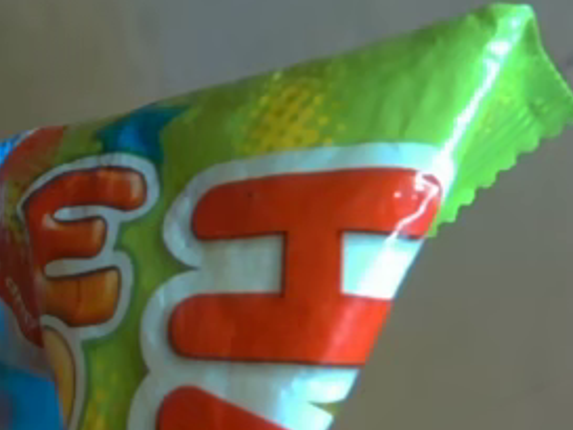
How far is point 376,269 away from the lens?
0.062 m

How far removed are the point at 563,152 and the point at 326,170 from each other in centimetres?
19.0

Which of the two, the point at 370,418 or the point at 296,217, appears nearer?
the point at 296,217

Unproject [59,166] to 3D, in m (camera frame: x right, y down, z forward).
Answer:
(-0.026, -0.006, 0.076)

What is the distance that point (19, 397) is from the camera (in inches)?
3.70

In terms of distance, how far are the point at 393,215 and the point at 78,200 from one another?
33 millimetres

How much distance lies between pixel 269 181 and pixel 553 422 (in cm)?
27.3

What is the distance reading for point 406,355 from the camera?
0.288 meters

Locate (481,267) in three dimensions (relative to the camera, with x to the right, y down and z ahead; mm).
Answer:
(68, 19, 261)

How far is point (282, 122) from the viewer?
0.067 m

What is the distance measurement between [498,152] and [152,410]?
0.042 metres

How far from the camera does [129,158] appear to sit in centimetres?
7.2

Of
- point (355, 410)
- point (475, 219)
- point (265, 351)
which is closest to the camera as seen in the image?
point (265, 351)

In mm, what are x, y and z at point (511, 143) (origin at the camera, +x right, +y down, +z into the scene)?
(22, -7, 73)

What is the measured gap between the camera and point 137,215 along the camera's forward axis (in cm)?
6.8

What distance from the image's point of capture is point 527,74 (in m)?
0.072

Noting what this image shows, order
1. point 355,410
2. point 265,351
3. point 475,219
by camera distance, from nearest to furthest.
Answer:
point 265,351, point 475,219, point 355,410

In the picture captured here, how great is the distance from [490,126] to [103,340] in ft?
0.141

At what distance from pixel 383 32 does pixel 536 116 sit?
15.0 cm

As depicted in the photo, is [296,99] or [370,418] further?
[370,418]

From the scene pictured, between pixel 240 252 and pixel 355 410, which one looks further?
pixel 355 410

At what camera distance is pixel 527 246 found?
0.255 metres

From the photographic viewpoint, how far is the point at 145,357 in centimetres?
6.2
